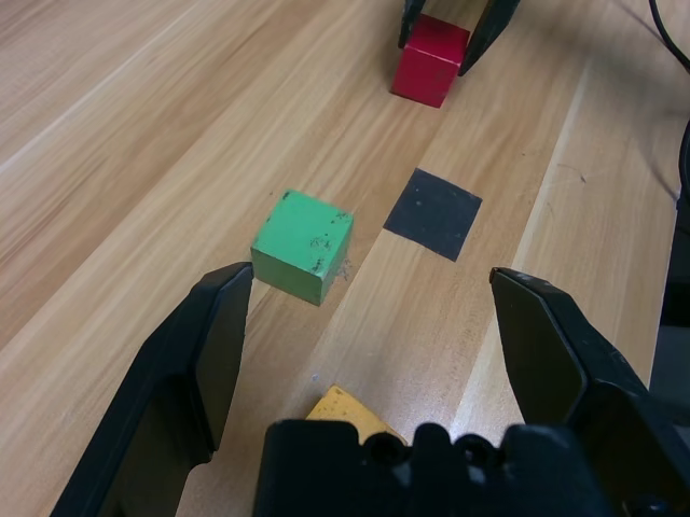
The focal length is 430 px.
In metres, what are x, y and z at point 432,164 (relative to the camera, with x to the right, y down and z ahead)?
(0.058, -0.065, 0.282)

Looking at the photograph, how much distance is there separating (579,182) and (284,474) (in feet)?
0.958

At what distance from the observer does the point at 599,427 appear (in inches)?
3.09

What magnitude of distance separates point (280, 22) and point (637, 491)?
361 millimetres

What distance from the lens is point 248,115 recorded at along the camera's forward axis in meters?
0.288

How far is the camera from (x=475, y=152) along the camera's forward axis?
289 millimetres

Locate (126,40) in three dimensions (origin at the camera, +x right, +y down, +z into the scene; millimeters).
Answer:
(-160, -163, 311)

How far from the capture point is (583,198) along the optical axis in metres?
0.278

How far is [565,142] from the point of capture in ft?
0.980

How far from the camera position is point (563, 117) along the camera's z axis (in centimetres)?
31.0

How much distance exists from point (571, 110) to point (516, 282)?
267 mm

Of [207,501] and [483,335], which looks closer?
[207,501]

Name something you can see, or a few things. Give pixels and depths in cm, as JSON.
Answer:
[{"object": "green block", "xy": [303, 243], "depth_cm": 20.6}, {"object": "yellow block", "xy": [345, 408], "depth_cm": 17.2}]

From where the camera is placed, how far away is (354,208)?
26.1 cm

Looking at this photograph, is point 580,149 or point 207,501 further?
point 580,149

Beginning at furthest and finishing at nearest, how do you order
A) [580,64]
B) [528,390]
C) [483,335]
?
[580,64], [483,335], [528,390]

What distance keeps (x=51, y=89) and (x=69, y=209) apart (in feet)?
0.331

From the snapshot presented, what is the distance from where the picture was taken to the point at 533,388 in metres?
0.097
